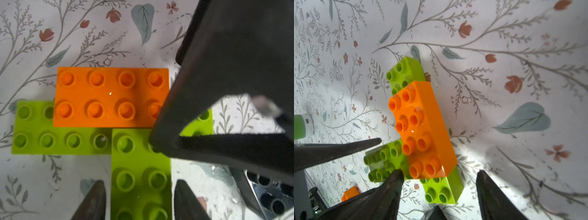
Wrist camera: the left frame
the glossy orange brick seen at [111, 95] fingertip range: 48 mm
